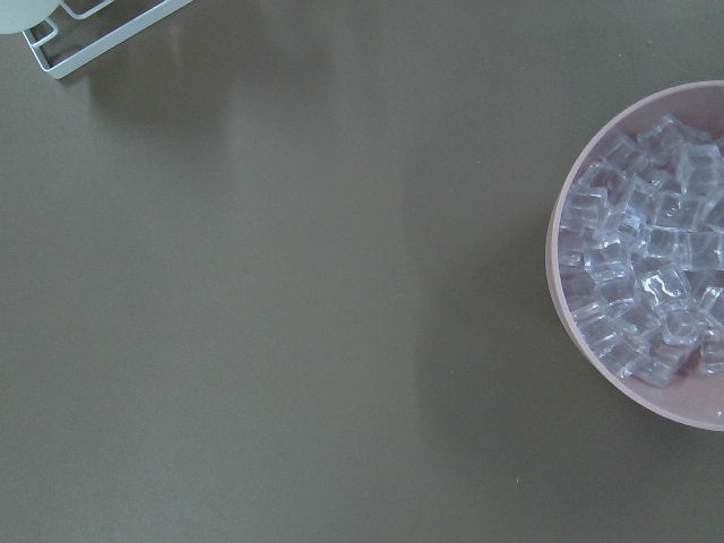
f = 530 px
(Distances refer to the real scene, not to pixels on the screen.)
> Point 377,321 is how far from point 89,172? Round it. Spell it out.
Ten inches
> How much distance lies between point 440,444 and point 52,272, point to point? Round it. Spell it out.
Thirteen inches
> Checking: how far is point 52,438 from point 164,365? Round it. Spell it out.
Four inches
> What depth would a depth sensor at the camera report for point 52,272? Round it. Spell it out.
Sixteen inches
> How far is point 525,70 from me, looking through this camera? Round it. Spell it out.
Sixteen inches
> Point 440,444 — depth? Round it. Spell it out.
Fifteen inches
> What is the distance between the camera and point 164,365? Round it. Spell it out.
Sixteen inches
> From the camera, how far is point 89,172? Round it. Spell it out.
Sixteen inches
